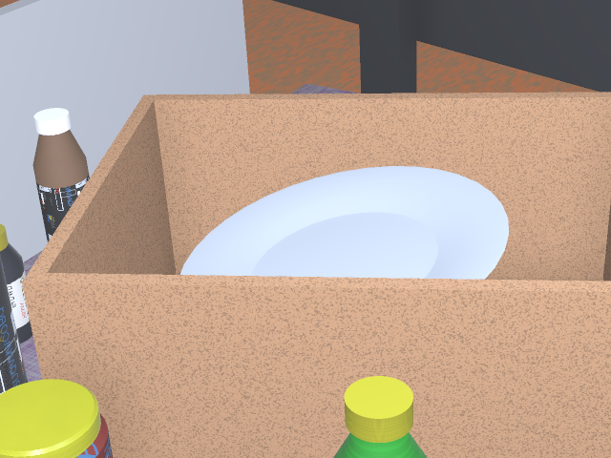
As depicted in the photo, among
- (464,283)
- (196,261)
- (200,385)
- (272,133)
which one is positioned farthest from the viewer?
(272,133)

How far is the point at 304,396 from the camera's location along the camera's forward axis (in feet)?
2.150

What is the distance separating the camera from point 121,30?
1.198 meters

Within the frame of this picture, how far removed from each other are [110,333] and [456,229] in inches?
10.49

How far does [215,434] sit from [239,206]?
290 mm

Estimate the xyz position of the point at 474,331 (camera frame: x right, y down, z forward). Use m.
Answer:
(0.098, 0.059, 0.619)

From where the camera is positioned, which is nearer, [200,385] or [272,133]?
[200,385]

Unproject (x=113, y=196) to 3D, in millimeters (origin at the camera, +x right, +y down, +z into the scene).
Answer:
(-140, -24, 777)

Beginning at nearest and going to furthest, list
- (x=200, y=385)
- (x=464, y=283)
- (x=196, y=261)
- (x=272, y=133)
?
(x=464, y=283), (x=200, y=385), (x=196, y=261), (x=272, y=133)

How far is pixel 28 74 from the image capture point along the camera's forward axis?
109.2 cm

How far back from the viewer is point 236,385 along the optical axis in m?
0.657

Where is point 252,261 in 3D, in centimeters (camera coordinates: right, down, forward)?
(-4.0, 2.5, 81.0)

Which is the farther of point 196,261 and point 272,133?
point 272,133

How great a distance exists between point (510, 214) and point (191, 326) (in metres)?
0.363

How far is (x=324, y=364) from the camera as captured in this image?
64.2 centimetres

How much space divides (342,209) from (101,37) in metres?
0.458

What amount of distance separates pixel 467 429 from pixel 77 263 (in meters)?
0.272

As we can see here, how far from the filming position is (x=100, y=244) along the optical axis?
0.749 metres

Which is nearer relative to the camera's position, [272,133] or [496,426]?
[496,426]

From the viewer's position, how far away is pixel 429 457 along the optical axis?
0.668 metres

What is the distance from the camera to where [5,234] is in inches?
33.60

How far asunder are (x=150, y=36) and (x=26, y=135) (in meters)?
0.215

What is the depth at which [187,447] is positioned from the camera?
0.686 meters
